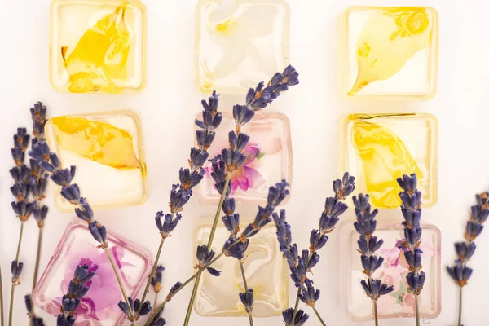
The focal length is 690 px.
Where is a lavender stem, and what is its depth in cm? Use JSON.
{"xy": [208, 246], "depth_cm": 20.1}
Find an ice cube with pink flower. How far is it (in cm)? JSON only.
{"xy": [257, 161], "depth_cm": 24.0}
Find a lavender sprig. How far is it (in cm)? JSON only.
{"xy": [188, 178], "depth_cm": 20.5}
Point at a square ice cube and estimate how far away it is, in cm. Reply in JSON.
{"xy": [101, 157], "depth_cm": 23.7}
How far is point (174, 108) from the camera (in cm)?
24.8
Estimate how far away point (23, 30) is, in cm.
24.5
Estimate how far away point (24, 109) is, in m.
0.247
